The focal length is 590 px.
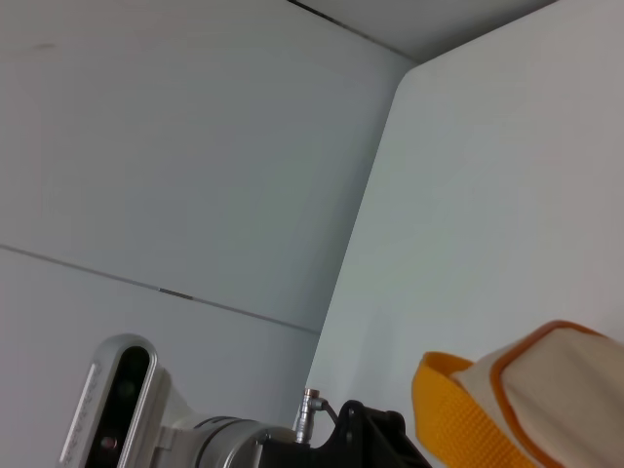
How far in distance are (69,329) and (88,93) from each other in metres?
0.284

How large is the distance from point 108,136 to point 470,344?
49.0cm

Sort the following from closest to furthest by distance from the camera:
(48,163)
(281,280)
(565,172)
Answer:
(565,172) → (48,163) → (281,280)

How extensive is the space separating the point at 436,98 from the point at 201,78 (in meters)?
0.293

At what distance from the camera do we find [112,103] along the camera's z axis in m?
0.716

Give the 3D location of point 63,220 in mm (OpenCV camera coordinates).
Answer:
(-304, -17, 710)

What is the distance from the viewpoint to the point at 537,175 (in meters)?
0.473

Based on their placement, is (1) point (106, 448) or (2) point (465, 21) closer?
(1) point (106, 448)

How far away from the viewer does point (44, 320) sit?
0.712 m

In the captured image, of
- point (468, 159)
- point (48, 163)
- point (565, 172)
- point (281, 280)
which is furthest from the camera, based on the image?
point (281, 280)

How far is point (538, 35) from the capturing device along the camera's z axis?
0.537 metres

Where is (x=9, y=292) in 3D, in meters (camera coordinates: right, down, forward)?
(-0.362, 0.067, 0.697)

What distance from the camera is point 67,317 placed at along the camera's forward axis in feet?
2.365

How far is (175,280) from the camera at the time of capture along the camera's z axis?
76.0 centimetres

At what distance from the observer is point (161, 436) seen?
0.339 m

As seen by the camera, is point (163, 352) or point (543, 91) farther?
point (163, 352)

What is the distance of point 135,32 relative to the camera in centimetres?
71.6

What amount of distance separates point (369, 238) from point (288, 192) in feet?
0.445

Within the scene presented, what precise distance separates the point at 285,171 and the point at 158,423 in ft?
1.655

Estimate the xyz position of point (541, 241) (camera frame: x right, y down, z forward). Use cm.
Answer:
(16.7, 0.4, 44.4)

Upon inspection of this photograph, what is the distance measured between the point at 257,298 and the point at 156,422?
1.542ft

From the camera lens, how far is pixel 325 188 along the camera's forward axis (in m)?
0.815

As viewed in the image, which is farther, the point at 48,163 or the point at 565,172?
the point at 48,163
